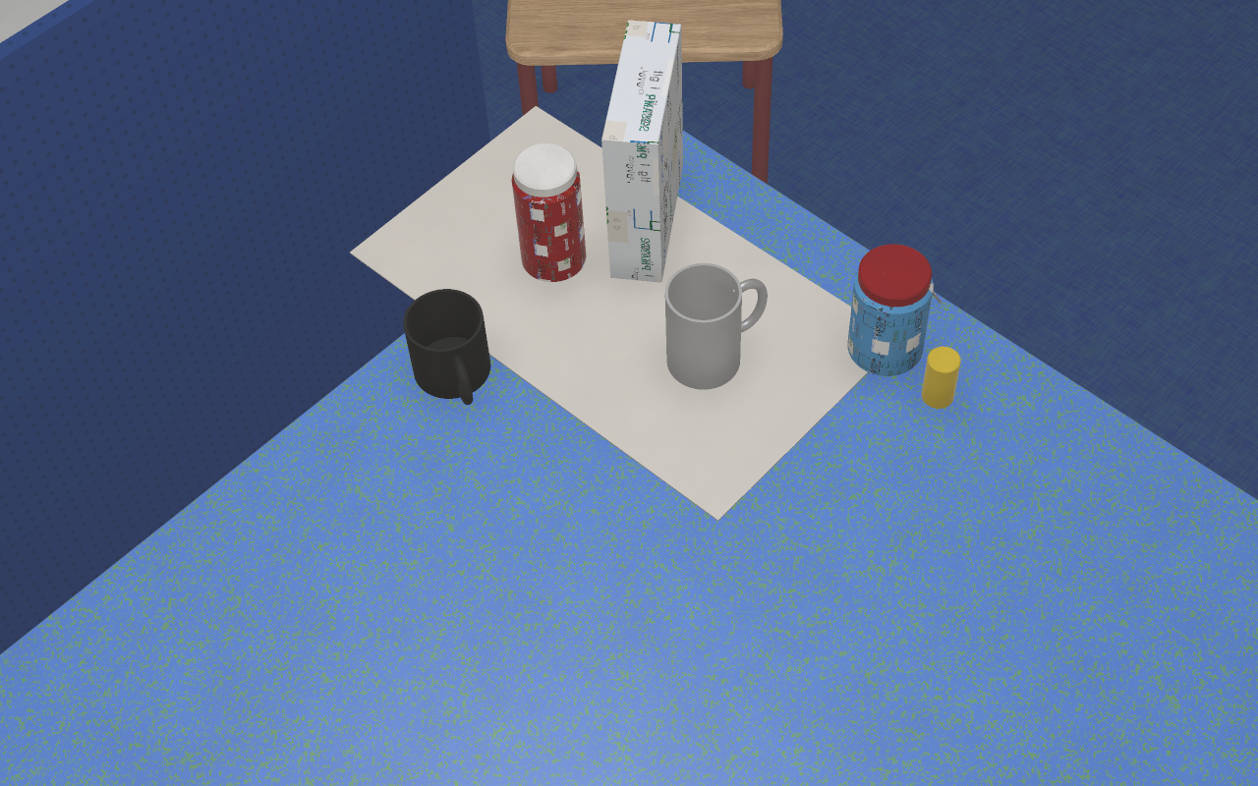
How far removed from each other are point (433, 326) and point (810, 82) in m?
1.732

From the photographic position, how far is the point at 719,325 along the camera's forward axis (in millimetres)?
1763

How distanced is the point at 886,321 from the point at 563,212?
34.8 cm

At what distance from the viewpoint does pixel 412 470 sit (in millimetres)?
1798

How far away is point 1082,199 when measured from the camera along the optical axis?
3.226 m

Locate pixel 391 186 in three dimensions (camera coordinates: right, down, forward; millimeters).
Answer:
(-308, -268, 2337)

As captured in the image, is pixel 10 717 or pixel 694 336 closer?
pixel 10 717

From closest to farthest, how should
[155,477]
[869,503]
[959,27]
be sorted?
[869,503] < [155,477] < [959,27]

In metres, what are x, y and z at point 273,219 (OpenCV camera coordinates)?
(-0.433, -0.211, 2.195)

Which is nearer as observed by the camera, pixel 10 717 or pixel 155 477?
pixel 10 717

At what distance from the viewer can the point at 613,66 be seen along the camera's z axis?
11.379ft

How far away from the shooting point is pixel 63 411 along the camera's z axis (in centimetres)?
210.2

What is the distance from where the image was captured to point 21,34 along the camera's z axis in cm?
177.0

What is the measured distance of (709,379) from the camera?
6.003 ft

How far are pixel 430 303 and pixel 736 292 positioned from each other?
1.025 feet

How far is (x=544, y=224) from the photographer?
185.2cm

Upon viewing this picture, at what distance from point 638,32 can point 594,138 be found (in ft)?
4.954
